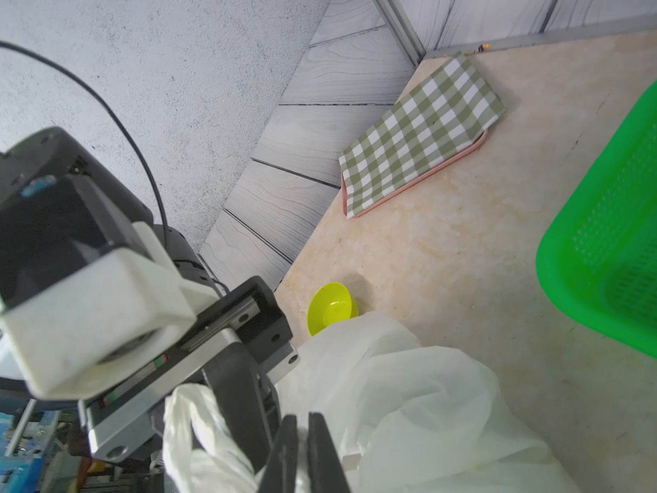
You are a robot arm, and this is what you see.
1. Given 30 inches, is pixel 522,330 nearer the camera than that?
Yes
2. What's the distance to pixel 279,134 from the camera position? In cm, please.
65.0 centimetres
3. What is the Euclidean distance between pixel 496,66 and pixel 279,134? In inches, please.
17.0 inches
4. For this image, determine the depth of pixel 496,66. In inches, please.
21.2 inches
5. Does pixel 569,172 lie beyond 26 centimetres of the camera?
Yes
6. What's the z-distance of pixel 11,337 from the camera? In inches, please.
1.9 inches
